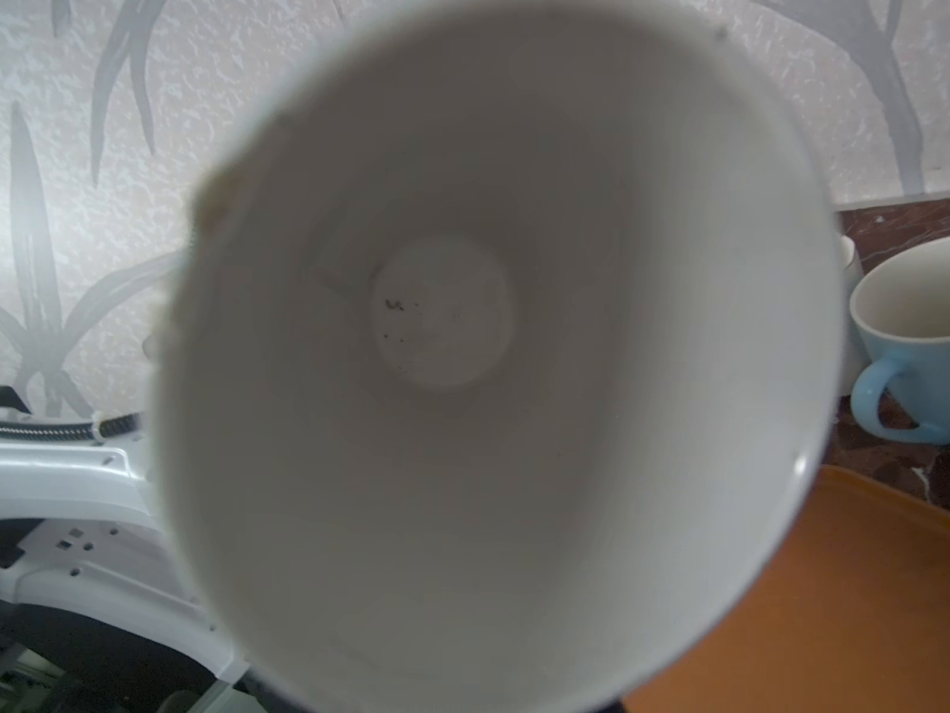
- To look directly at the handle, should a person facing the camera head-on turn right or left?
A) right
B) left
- B
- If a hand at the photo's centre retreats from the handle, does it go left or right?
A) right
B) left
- B
